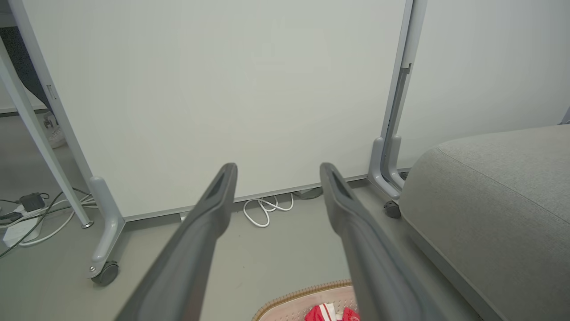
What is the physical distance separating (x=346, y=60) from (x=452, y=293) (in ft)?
2.303

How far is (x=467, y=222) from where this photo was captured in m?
0.440

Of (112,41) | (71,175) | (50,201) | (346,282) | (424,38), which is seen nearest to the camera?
(346,282)

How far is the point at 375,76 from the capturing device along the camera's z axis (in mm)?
710

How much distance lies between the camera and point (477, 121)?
0.919 m

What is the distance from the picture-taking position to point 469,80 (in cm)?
80.7

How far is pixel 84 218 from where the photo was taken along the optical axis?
2.529 feet

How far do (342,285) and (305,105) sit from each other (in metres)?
0.496

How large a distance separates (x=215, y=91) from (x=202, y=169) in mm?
257

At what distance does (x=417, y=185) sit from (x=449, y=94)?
1.587ft

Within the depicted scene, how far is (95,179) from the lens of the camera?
62.4cm

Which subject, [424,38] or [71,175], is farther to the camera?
[71,175]

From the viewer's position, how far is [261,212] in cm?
82.8

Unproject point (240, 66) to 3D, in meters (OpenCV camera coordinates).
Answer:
(-0.124, -0.241, 0.594)

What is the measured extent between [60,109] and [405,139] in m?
1.113

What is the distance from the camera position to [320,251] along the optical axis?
676 millimetres

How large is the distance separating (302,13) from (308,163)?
46.9 centimetres

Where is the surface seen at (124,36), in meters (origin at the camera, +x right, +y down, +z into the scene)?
(-0.383, -0.279, 0.499)

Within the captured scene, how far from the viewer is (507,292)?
367mm

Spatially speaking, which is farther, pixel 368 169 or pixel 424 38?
pixel 368 169

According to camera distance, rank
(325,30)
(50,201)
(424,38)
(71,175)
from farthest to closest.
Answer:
(71,175), (50,201), (424,38), (325,30)

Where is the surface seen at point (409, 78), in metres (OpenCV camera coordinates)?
(0.425, -0.260, 0.745)

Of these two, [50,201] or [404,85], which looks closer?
[404,85]
